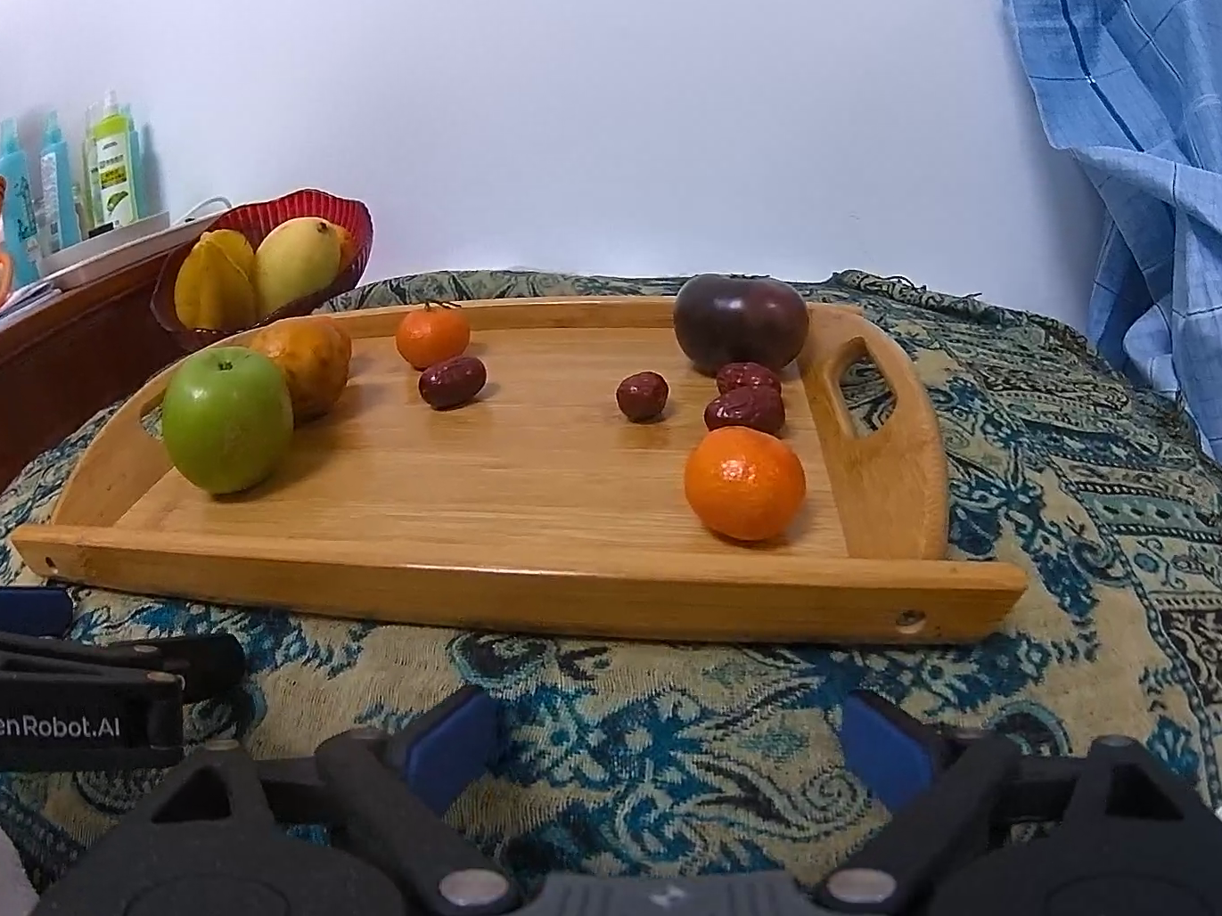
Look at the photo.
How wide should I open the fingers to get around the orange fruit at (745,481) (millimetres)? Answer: 37
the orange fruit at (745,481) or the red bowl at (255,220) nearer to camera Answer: orange fruit
